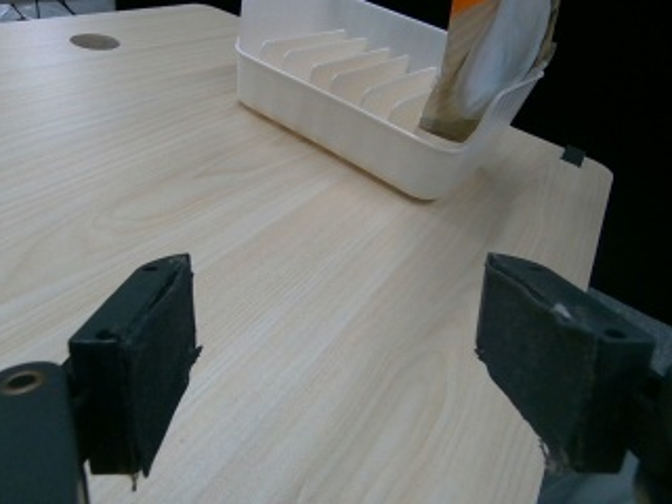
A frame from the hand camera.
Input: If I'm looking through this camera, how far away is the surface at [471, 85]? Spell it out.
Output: twenty-nine centimetres
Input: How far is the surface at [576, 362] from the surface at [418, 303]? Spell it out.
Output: twenty centimetres
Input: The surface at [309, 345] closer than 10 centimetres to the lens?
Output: no
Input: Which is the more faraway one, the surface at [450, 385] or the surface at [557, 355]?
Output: the surface at [450, 385]
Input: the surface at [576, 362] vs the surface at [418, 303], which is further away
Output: the surface at [418, 303]
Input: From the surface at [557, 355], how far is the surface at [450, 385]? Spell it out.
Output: sixteen centimetres
